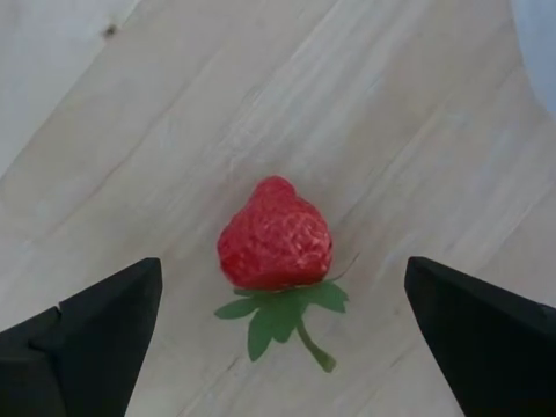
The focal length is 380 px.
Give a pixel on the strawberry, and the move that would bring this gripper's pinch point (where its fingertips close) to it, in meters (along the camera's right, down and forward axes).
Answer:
(273, 236), offset (-0.004, -0.013, -0.012)

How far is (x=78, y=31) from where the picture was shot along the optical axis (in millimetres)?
113

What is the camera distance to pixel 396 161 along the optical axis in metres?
0.124

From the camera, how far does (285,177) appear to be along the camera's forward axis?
0.396 feet

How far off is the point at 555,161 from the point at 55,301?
17.0 cm

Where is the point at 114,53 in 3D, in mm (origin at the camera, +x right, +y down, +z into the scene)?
(-51, -48, 114)

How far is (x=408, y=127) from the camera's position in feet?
0.404

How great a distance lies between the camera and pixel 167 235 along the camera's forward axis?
119 millimetres

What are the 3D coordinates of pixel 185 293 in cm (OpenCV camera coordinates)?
(-3.0, 2.8, 12.0)

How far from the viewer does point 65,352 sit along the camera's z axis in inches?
2.34

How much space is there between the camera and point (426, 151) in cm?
12.4

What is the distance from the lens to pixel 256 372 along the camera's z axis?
0.124 meters

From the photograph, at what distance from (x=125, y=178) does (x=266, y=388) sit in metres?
0.083

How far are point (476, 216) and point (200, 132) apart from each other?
0.308 ft

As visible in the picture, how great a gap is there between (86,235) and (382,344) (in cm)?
10.4
